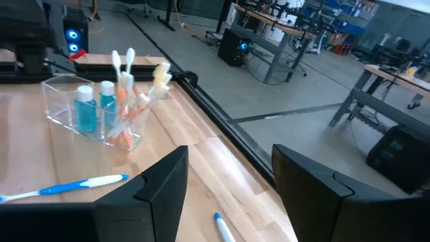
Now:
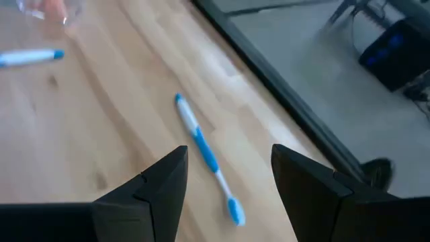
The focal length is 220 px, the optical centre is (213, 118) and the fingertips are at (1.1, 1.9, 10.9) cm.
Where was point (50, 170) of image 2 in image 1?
out of view
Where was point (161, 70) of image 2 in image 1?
[202, 191]
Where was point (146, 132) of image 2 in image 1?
out of view
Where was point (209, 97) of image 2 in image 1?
[240, 214]
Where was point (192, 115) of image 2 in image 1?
[230, 234]
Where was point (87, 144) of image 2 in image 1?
out of view
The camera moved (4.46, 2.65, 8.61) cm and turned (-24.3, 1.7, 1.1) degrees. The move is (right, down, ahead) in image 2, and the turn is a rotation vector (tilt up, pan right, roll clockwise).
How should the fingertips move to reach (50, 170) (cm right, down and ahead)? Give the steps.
Same point in image 1: out of view, so can't triangulate
Depth ≈ 21.6 cm
Right of the camera ≈ -16.3 cm
Down from the camera ≈ 5.2 cm
From the fingertips = (right, down, depth) − fingertips = (-16.3, 5.2, 21.6) − (1.1, 1.9, 10.9) = (-17.4, 3.3, 10.7) cm
Is that point where the fingertips would close? no
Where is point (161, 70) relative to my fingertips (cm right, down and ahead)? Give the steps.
Same point in image 1: (202, 191)
Lens distortion: small
With the camera's turn undone = (202, 191) rotated by (24.3, -1.7, -1.1) degrees = (196, 95)
Disparity in x = 196 − 161 = 35 px
Pixels from centre = 196 − 213 = -17 px
Depth = (focal length × move right − pixels from centre × move ahead) ÷ disparity = (220 × 4.46 − (-17) × 8.61) ÷ 35 = (981.2 − (-146.37)) ÷ 35 = 1127.57 ÷ 35 = 32.2 cm
Right of the camera ≈ -7.7 cm
Down from the camera ≈ -7.2 cm
From the fingertips = (right, down, depth) − fingertips = (-7.7, -7.2, 32.2) − (1.1, 1.9, 10.9) = (-8.8, -9.1, 21.3) cm
Is that point where the fingertips would close? no
